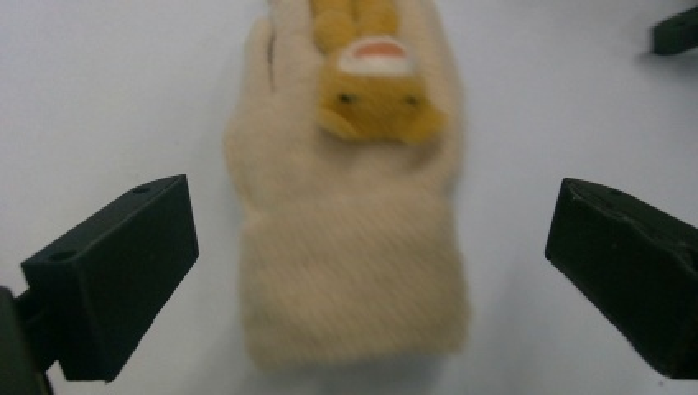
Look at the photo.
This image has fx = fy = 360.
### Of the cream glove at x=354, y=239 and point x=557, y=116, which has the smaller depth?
the cream glove at x=354, y=239

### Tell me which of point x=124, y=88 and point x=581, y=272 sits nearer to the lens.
point x=581, y=272

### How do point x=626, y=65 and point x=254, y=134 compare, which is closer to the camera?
point x=254, y=134

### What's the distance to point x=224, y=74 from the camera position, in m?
0.189 m

